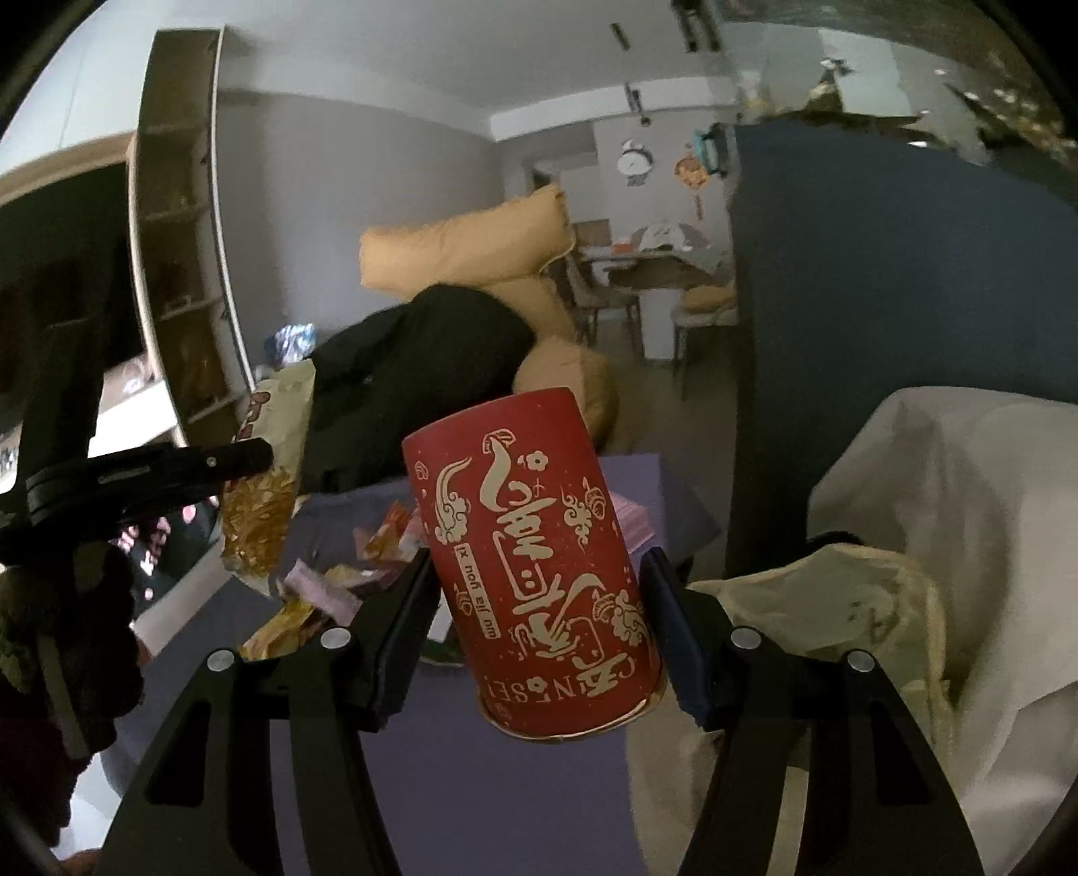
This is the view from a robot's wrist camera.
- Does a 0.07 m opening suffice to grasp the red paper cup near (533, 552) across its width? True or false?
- true
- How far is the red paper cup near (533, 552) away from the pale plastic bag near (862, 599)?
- Roughly 0.316 m.
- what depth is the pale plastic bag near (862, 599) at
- I'd say 0.244 m.
